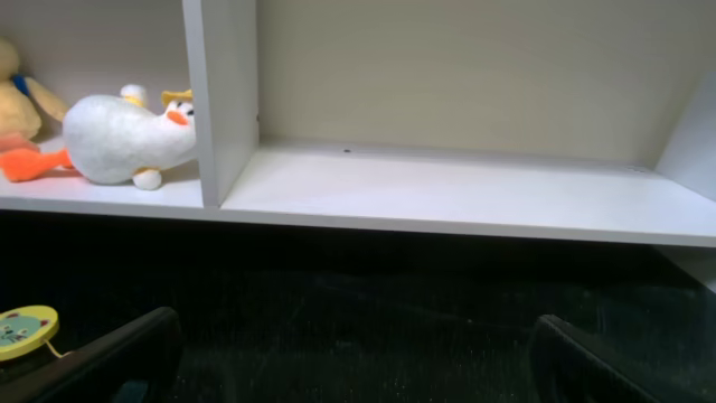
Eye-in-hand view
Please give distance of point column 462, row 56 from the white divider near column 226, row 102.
11.9 inches
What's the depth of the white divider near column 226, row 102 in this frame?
13.0 inches
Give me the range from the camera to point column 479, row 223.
13.4 inches
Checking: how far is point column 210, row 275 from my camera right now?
15.4 inches
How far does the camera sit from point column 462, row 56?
18.4 inches
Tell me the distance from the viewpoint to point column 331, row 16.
17.4 inches
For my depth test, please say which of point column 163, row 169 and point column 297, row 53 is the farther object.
point column 297, row 53
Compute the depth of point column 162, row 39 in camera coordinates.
16.9 inches
